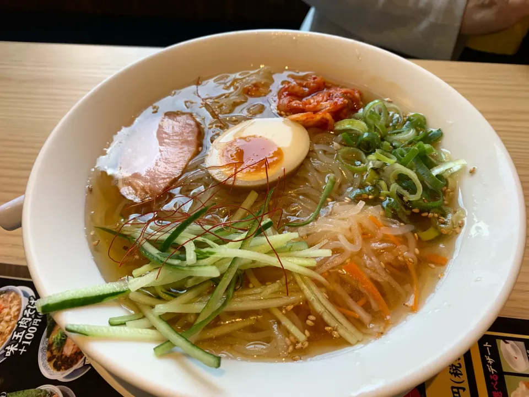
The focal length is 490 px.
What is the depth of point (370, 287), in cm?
19.6
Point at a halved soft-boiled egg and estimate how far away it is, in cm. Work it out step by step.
Location: (257, 151)
Edges: (208, 167), (308, 137)
Span in the image = sqrt((308 - 208)^2 + (167 - 137)^2) = 104 px
Physical span ≈ 5.2 cm
Depth = focal length * physical span / span in the image = 490 * 5.2 / 104 = 24.5 cm
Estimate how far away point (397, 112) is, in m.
0.253
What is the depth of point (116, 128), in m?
0.246
